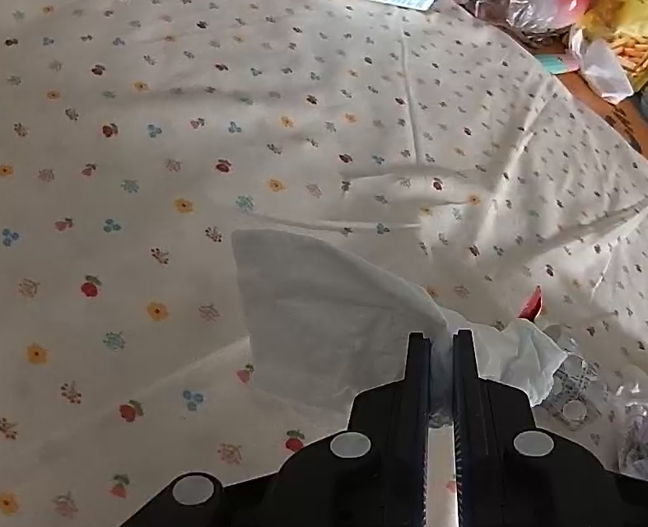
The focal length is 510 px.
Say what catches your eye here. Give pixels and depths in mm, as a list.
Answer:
- white tissue [321, 319]: 137 mm
- flowered tablecloth [25, 154]: 183 mm

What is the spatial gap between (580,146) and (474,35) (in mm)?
157

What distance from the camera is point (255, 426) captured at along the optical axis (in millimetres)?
165

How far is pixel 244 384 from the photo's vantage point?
0.173 metres

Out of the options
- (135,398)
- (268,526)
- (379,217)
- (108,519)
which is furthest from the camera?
(379,217)

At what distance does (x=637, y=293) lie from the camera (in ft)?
1.042

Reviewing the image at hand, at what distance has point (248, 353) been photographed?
0.180 meters

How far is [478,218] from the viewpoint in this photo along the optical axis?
28.2cm

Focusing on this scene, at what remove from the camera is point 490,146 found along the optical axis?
0.342m

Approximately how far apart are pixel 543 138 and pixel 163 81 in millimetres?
315

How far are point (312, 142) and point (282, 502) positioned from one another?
21.5 centimetres

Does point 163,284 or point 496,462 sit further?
point 163,284

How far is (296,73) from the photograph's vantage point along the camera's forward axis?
295 mm

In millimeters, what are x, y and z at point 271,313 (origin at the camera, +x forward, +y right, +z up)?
(142, -15, -14)

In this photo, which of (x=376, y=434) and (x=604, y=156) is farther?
(x=604, y=156)

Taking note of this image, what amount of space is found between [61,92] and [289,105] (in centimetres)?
12.6

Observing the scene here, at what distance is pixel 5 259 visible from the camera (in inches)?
6.19

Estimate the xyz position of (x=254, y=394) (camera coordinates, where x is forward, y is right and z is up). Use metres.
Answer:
(0.172, -0.026, -0.045)
